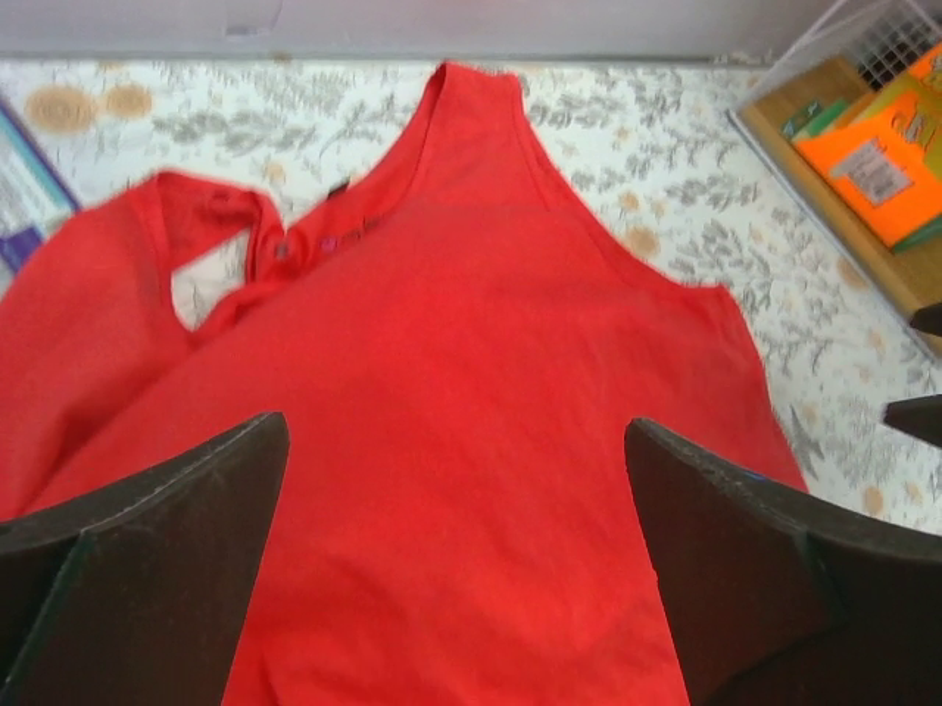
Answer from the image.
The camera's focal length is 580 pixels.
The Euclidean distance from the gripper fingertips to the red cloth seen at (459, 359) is 23.0 centimeters.
